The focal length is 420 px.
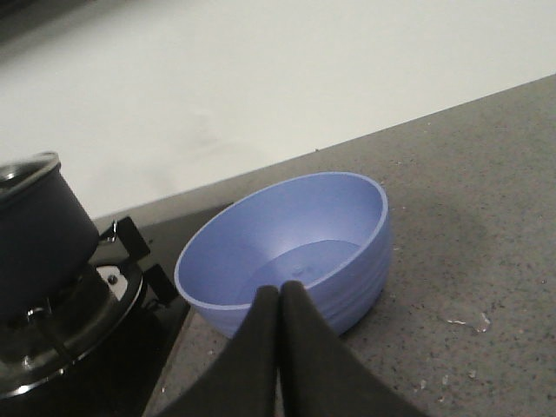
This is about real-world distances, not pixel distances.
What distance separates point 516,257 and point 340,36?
347 millimetres

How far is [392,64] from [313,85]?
0.332 ft

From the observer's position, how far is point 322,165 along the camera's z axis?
536mm

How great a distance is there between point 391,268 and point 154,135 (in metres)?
0.42

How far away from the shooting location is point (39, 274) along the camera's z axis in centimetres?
33.0

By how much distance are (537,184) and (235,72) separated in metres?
0.38

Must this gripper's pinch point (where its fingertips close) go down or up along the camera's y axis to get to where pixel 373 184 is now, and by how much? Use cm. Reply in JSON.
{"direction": "up", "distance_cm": 4.2}

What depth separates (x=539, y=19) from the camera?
1.608 ft

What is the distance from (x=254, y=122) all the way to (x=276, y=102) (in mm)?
43

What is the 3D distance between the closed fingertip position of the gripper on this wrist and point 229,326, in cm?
13.2

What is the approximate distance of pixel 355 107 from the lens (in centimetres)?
56.4

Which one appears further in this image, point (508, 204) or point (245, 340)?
point (508, 204)

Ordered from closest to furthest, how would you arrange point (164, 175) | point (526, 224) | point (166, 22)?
point (526, 224) → point (166, 22) → point (164, 175)

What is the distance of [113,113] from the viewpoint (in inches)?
23.86

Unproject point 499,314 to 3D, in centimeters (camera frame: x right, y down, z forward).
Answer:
(12.8, 6.7, 25.1)

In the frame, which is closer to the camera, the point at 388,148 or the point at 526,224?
the point at 526,224

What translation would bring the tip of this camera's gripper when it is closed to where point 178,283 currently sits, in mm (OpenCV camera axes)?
(-65, 21, 150)

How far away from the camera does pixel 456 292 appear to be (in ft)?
0.91

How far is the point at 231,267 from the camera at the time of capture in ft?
1.10

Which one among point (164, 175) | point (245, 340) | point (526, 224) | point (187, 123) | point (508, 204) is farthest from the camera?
point (164, 175)

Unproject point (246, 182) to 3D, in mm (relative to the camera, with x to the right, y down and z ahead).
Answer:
(-49, -24, 588)

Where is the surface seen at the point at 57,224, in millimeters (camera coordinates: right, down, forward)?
(-180, 20, 344)

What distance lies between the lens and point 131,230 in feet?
1.45

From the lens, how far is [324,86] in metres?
0.56

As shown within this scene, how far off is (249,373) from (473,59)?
0.54 m

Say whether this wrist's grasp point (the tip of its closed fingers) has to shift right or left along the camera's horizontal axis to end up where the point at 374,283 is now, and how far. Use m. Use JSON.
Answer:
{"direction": "right", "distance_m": 0.053}

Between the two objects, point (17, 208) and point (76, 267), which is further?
point (76, 267)
